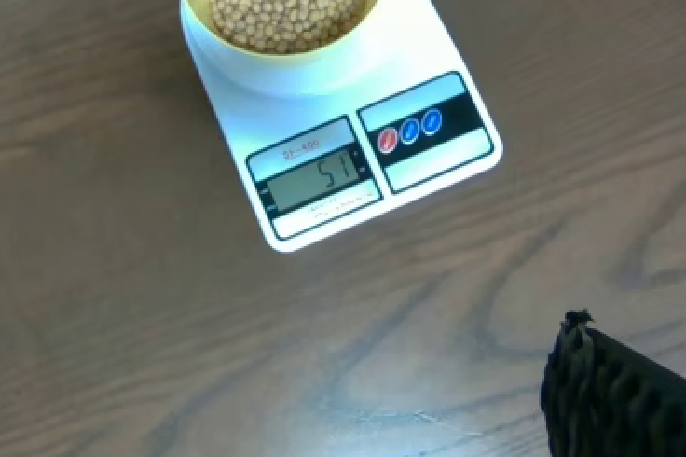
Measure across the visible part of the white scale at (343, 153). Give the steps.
Real size ≈ 15.1 cm
Edge pixels: (225, 136), (454, 44)
Size in pixels = √((454 - 225)² + (136 - 44)²) = 247 px
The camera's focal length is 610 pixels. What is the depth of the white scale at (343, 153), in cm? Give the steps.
Distance = focal length × real size / size in pixels = 610 × 15.1 / 247 = 37.3 cm
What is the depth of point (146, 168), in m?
0.391
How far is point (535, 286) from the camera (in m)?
0.352
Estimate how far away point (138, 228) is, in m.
0.381
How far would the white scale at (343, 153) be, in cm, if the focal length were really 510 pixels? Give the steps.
Distance = focal length × real size / size in pixels = 510 × 15.1 / 247 = 31.2 cm
